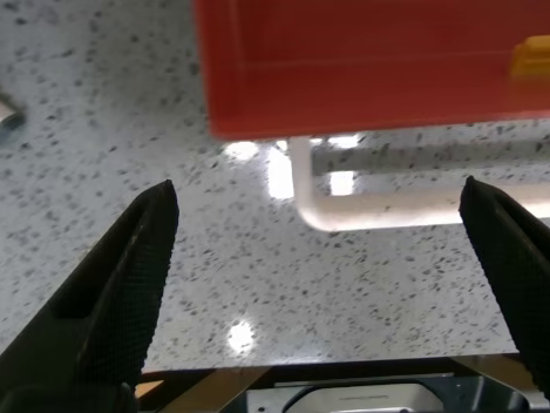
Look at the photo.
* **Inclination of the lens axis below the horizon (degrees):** 60
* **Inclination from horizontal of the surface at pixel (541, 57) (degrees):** 23
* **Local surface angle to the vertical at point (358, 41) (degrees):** 90
